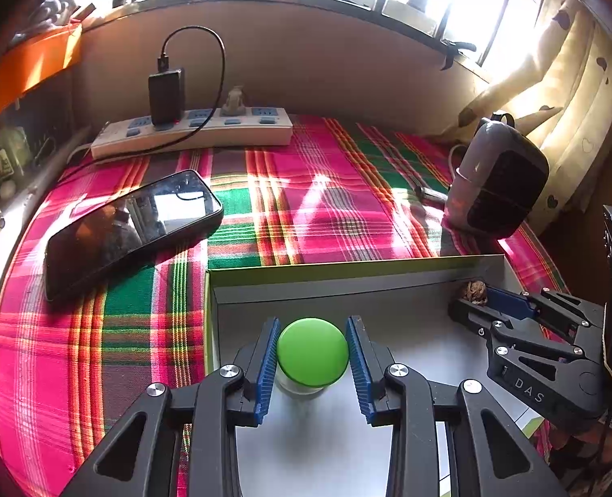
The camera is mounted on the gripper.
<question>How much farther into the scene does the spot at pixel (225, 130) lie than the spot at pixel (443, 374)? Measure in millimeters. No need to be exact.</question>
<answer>113 mm</answer>
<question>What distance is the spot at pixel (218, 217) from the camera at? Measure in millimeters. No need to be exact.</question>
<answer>178 mm</answer>
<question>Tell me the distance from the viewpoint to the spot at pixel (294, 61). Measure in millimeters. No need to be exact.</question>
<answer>327 mm</answer>
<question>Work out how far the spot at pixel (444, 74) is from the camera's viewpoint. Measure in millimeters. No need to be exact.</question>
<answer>353 mm</answer>
